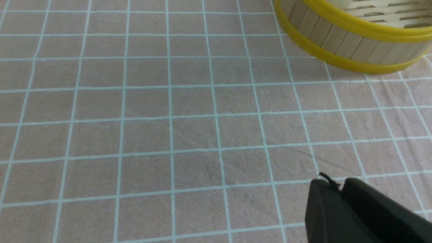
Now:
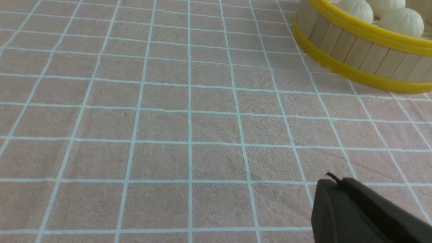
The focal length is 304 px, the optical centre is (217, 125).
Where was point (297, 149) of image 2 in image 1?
[268, 149]
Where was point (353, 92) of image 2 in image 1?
[328, 78]
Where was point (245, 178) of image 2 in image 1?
[220, 183]
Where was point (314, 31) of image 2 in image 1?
[293, 13]
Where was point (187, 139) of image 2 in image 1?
[168, 148]
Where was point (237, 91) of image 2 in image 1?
[215, 88]
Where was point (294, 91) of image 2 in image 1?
[270, 83]
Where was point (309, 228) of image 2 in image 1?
[275, 226]
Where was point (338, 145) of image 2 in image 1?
[306, 141]
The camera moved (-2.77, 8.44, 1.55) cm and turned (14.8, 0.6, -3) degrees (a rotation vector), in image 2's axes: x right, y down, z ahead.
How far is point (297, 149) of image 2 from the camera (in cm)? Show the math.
Same point in image 1: (268, 149)
Lens distortion: small
Corrected for the turn = (268, 149) rotated by (-14.8, -0.6, 3) degrees = (264, 234)
Disparity in y = 234 - 149 = 85 px
Pixels from centre = 234 - 125 = 109 px
Depth = (focal length · move down - pixels from centre · move ahead) / disparity = (304 · 8.44 - 109 · 1.55) / 85 = (2565.76 - 168.95) / 85 = 2396.81 / 85 = 28.2 cm
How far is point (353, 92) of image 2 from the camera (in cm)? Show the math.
Same point in image 1: (328, 78)
Lens distortion: small
Corrected for the turn = (328, 78) rotated by (-14.8, -0.6, 3) degrees = (324, 163)
Disparity in y = 163 - 92 = 71 px
Pixels from centre = 163 - 125 = 38 px
Depth = (focal length · move down - pixels from centre · move ahead) / disparity = (304 · 8.44 - 38 · 1.55) / 71 = (2565.76 - 58.9) / 71 = 2506.86 / 71 = 35.3 cm
